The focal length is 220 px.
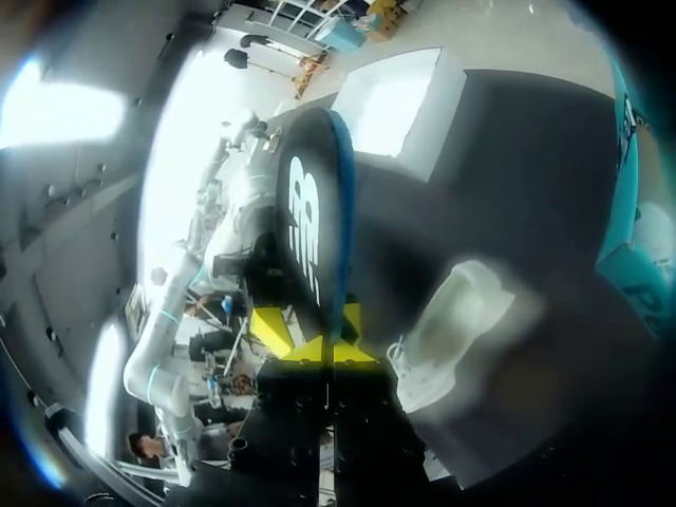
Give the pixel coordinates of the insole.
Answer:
[305,211]

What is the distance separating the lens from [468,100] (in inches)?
11.91

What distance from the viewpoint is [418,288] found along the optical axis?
38.2cm

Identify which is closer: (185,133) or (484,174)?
(484,174)

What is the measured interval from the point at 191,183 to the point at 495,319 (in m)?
4.61

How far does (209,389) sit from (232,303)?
231.1cm

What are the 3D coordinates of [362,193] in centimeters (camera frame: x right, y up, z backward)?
(8.3, 16.1, -56.1)

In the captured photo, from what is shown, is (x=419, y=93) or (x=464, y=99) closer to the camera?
(x=464, y=99)

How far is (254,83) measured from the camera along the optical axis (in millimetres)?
3191

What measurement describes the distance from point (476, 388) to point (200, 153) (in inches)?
182.27

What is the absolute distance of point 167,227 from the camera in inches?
138.70

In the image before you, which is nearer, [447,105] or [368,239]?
[447,105]

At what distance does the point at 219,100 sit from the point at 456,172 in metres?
4.51

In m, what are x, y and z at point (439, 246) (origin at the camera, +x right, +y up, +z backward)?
(0.190, 0.016, -0.356)

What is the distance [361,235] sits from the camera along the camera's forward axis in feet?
1.78

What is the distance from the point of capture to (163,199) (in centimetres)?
330.2

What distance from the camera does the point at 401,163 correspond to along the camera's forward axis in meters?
0.35

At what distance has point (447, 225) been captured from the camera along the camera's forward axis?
34.8 cm
